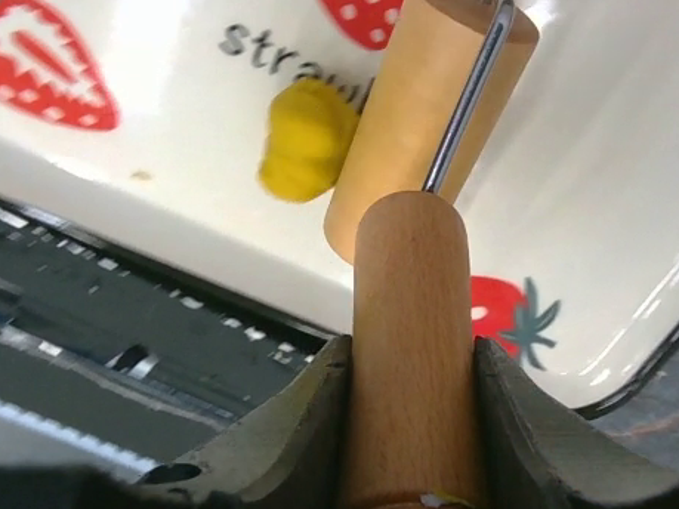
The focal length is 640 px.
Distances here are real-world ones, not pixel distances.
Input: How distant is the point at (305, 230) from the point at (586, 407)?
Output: 6.5 inches.
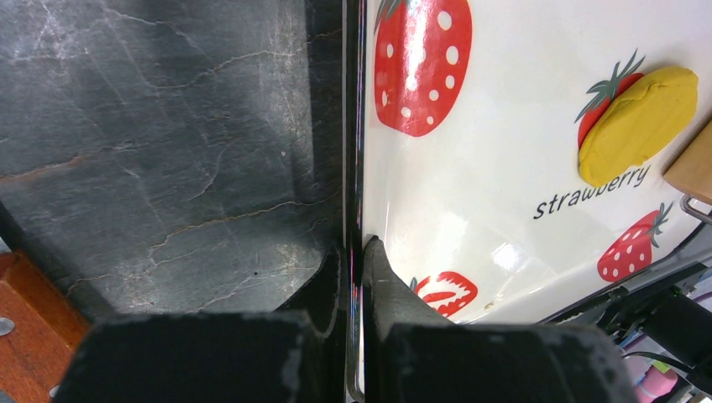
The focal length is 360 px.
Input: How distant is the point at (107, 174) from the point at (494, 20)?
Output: 5.1 inches.
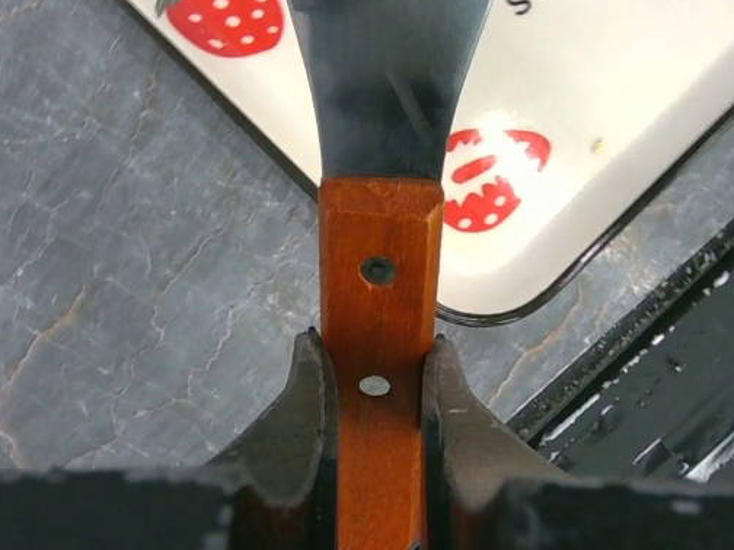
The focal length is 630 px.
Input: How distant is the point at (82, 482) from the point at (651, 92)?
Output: 11.8 inches.
